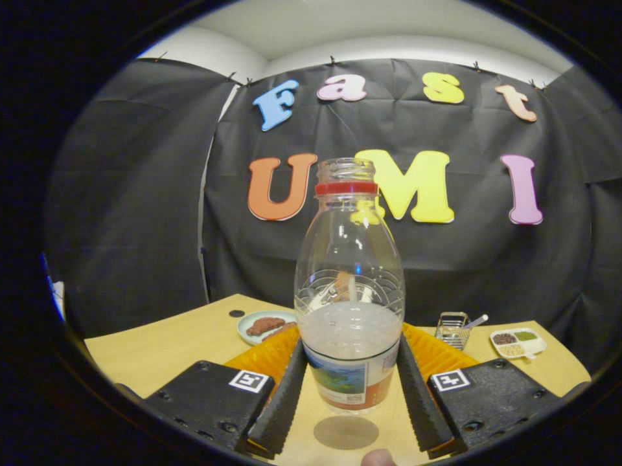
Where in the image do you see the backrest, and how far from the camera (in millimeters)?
Backrest not found
